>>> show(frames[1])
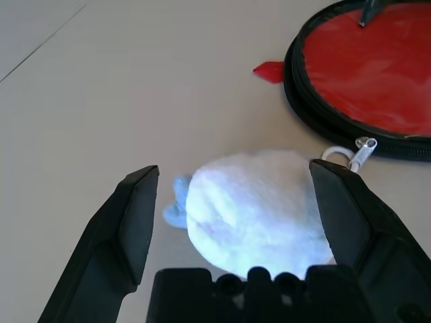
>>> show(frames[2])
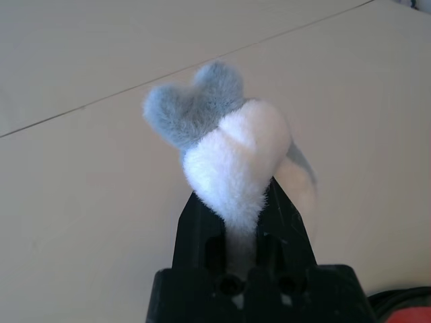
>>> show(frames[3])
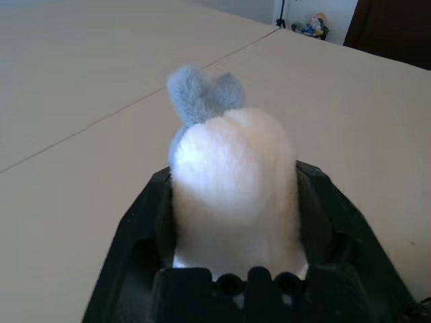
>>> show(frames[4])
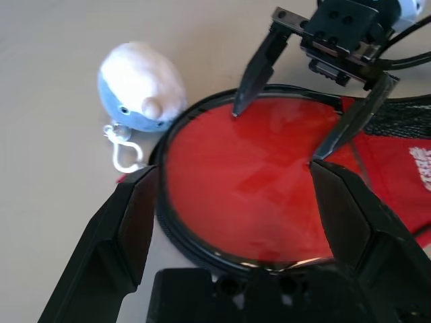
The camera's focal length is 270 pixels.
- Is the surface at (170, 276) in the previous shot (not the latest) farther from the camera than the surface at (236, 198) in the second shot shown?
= nope
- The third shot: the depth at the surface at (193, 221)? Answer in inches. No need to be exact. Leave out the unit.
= 4
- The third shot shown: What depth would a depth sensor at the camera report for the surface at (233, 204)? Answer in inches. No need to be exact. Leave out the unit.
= 4
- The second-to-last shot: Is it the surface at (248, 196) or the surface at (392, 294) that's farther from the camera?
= surface at (248, 196)
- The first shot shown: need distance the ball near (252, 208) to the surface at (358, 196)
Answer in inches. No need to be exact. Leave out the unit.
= 2
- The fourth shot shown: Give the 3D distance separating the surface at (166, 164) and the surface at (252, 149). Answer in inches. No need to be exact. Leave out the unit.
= 3
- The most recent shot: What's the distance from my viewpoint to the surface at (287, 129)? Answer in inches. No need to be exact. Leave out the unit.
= 9
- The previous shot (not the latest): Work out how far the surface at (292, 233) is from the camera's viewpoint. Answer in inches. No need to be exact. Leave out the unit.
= 4
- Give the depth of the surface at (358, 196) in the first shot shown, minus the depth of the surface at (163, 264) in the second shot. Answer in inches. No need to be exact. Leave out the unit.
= -4
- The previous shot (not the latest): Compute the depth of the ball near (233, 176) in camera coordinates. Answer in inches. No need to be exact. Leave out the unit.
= 4
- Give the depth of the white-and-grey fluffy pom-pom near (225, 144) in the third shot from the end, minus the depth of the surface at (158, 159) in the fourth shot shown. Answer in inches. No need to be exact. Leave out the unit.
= -5
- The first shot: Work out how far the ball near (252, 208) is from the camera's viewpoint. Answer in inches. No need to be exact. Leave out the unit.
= 5
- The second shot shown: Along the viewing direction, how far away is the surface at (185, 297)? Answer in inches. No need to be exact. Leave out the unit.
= 2
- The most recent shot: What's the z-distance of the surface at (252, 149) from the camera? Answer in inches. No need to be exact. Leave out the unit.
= 9
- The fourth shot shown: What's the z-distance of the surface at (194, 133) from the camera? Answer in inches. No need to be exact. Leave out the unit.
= 9
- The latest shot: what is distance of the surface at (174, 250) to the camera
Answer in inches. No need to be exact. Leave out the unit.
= 7
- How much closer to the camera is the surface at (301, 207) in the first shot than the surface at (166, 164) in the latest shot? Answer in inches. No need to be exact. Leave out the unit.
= 4
